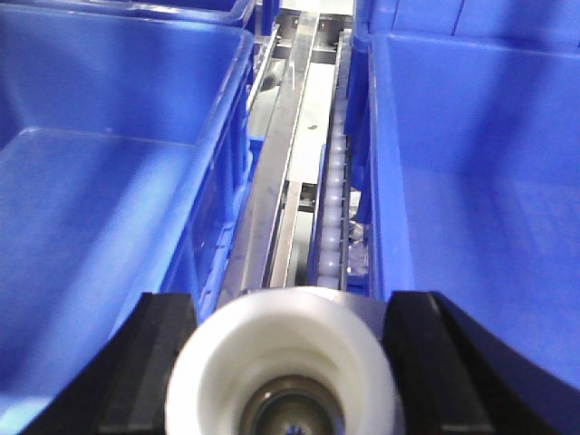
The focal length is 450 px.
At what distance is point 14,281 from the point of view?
0.428 metres

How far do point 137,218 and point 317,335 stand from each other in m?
0.433

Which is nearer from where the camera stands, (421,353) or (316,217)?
(421,353)

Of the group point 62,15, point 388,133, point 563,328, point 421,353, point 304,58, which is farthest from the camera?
point 304,58

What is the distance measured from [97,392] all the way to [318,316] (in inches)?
1.78

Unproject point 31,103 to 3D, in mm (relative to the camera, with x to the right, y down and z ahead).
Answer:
(-326, -126, 560)

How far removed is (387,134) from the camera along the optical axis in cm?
33.7

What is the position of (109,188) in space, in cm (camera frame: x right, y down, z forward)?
(-21.3, -1.8, 52.3)

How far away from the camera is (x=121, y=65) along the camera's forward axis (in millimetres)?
524

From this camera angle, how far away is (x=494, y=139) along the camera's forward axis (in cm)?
51.0

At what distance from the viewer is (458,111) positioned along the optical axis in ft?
1.616

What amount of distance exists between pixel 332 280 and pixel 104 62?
0.366 meters

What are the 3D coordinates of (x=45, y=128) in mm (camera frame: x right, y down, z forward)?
(-319, -98, 581)

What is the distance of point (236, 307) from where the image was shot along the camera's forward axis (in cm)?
9.8

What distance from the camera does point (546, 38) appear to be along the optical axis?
44.9 cm

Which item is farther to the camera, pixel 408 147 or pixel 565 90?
pixel 408 147

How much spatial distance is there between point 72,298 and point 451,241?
388mm

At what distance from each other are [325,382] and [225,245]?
39.4 centimetres

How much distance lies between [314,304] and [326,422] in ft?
0.085

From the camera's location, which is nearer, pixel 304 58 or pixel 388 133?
pixel 388 133

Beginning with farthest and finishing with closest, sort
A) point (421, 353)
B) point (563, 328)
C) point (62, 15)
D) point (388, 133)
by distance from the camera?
1. point (62, 15)
2. point (563, 328)
3. point (388, 133)
4. point (421, 353)

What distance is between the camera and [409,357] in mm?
88

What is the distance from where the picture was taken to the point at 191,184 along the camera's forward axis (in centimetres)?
30.5
